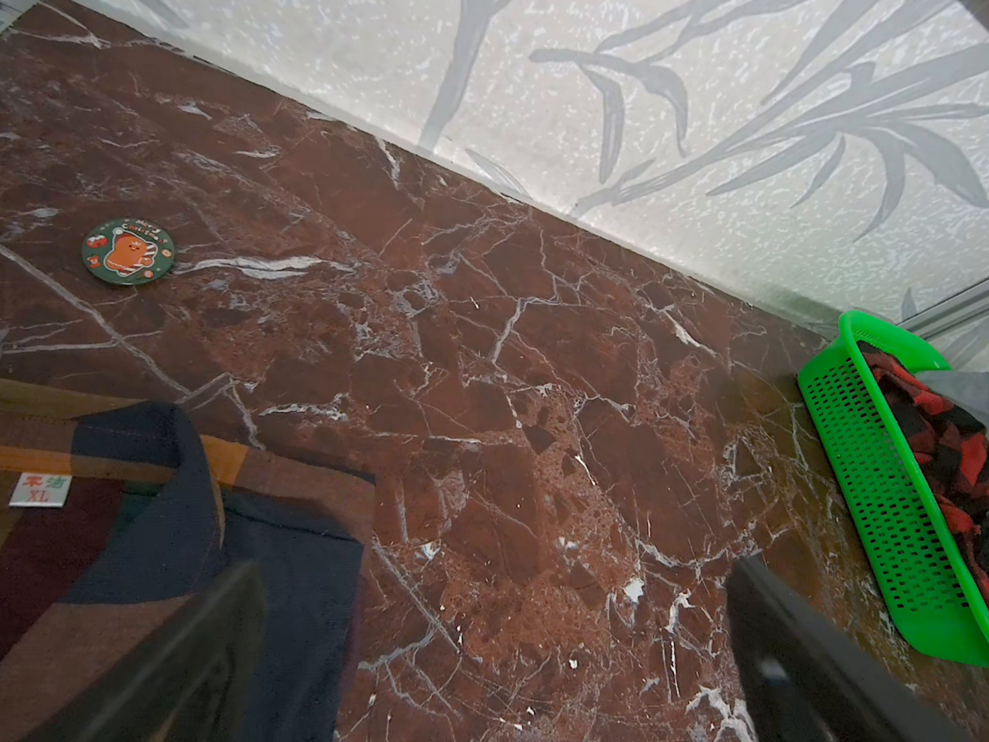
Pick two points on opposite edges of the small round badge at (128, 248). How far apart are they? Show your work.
True size ≈ 4.6 cm
Edges: (128, 218), (128, 284)
Size in pixels = 284 - 218 = 66 px
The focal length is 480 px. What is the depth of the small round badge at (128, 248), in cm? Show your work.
Distance from the camera = focal length × true size / size in pixels = 480 × 4.6 / 66 = 33.5 cm
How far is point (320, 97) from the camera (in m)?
0.501
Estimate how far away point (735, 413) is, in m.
0.548
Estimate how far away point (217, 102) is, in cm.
41.8
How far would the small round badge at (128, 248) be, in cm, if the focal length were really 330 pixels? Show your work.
Distance from the camera = focal length × true size / size in pixels = 330 × 4.6 / 66 = 23.0 cm
